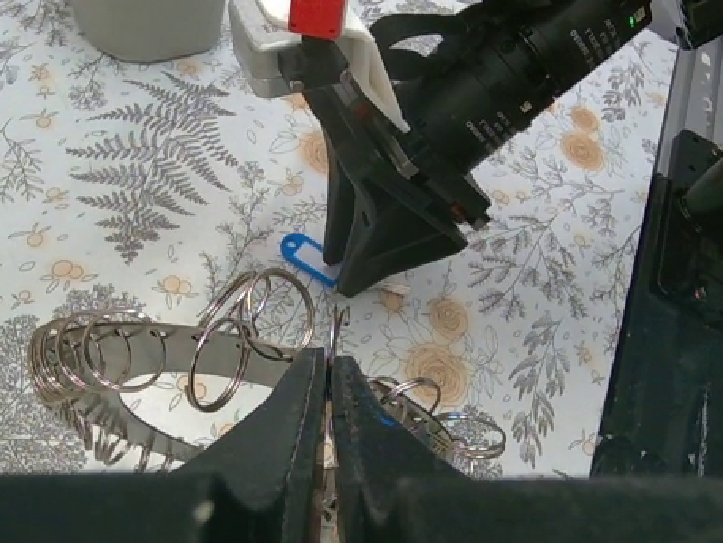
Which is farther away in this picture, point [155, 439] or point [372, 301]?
Point [372, 301]
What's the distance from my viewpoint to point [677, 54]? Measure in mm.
653 millimetres
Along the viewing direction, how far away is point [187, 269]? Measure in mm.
359 millimetres
